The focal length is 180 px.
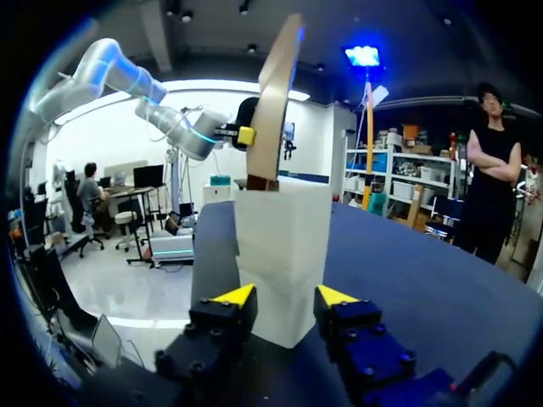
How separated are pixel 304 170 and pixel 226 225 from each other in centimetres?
342.0

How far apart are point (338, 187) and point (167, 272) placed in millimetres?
3588

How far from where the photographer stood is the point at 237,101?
8.931 ft

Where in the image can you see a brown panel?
(276, 102)

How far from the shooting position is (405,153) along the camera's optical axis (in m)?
2.22

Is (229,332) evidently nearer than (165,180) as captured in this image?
Yes

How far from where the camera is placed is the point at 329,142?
3535 mm

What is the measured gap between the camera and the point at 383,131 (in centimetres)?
276.2

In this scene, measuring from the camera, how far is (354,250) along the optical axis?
0.36 meters

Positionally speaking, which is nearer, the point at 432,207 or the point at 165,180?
the point at 165,180

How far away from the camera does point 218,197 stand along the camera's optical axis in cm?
272.7

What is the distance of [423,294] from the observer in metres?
0.19

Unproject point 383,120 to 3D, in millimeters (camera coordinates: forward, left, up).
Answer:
(2907, -2114, 2056)

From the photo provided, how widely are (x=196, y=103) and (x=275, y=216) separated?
11.491ft

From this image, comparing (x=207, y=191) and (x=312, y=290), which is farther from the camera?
(x=207, y=191)

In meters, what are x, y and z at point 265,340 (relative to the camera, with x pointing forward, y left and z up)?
(0.139, 0.017, -0.116)

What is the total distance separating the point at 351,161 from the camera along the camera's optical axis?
140.05 inches

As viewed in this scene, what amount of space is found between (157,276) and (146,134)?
252.6cm
